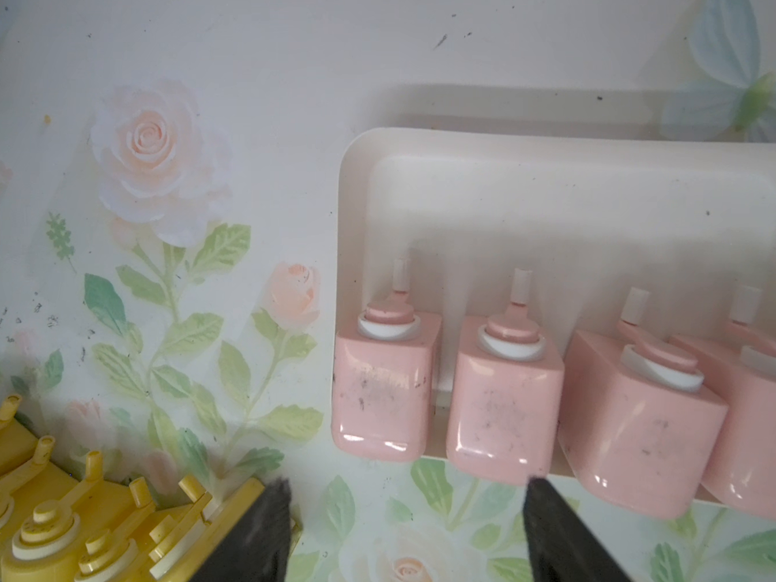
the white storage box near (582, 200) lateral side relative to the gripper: right
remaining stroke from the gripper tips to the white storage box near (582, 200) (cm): 18.2
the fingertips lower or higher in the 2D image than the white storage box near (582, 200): lower
